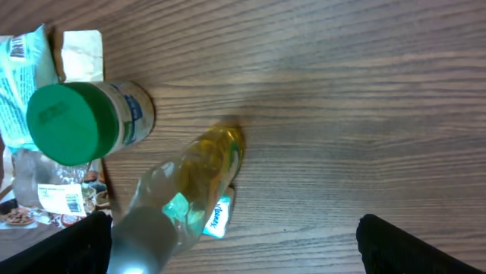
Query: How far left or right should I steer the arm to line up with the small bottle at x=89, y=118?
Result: Left: 0.114 meters
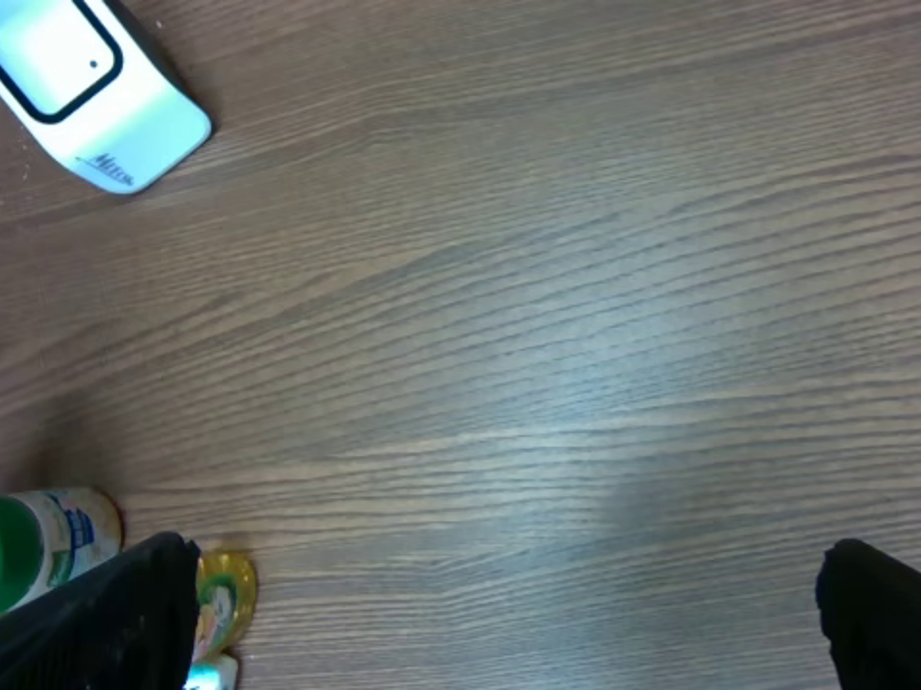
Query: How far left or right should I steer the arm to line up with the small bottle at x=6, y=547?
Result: Left: 0.285 meters
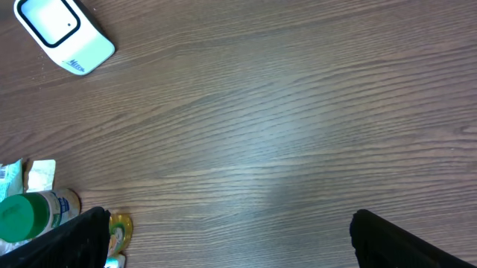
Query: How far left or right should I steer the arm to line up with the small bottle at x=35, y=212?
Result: Left: 0.285 meters
